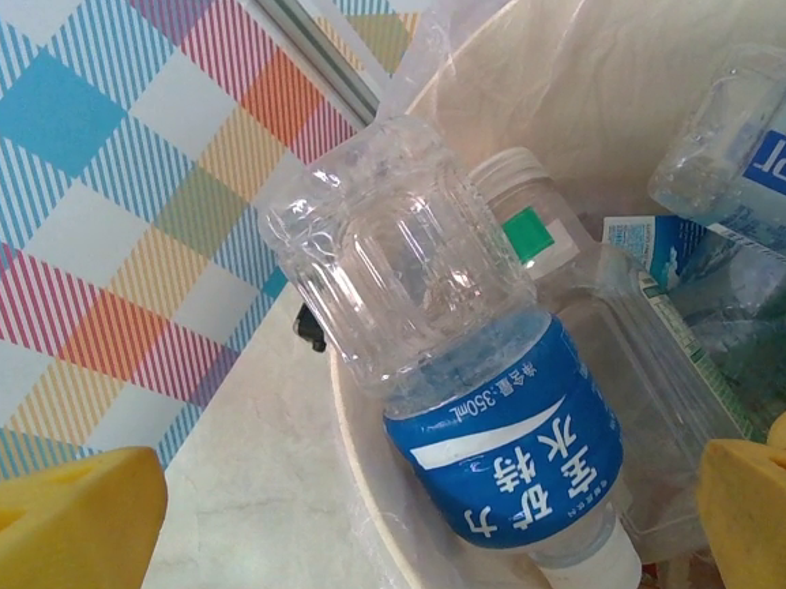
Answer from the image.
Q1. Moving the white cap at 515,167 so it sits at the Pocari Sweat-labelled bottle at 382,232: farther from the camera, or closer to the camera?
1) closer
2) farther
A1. 1) closer

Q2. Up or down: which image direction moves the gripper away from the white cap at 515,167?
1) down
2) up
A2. 1) down

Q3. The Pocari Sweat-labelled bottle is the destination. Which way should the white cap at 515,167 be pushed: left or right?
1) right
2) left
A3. 2) left

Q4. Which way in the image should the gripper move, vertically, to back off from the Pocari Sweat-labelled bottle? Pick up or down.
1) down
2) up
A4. 1) down

